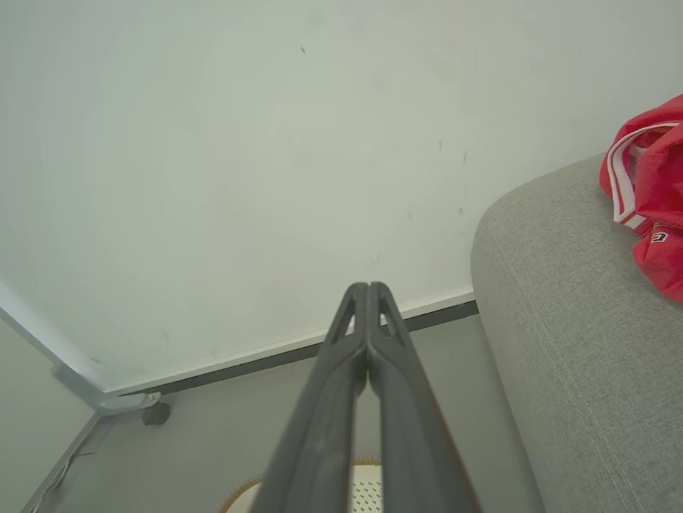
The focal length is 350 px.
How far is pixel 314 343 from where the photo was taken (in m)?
0.823

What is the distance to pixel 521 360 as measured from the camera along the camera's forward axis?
29.7 centimetres

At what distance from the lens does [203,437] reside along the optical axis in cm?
82.3

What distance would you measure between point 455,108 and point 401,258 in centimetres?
28.1

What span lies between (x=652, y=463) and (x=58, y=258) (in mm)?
1021

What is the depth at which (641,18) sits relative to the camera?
1.434 ft

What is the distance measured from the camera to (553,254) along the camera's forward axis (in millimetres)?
314

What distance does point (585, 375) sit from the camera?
0.219 metres

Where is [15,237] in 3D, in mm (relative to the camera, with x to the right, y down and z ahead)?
(-688, -38, 792)

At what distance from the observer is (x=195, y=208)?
70.0cm

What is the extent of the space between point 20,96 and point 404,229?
2.253ft

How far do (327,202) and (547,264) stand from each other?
418mm

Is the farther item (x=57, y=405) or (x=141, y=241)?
(x=57, y=405)

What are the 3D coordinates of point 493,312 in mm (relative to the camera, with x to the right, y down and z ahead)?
(178, 65, 388)

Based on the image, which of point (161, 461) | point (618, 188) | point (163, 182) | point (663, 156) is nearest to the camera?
point (663, 156)

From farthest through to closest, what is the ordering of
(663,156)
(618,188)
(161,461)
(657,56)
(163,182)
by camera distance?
(161,461) > (163,182) > (657,56) > (618,188) > (663,156)

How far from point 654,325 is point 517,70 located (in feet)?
1.427

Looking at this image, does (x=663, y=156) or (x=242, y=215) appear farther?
(x=242, y=215)

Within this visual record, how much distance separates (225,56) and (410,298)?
532 millimetres

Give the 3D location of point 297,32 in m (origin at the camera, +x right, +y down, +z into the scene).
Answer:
(-0.061, -0.319, 0.527)

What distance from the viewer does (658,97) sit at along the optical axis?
0.475 m

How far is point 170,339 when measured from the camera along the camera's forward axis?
2.956 feet

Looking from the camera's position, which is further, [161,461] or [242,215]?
[161,461]
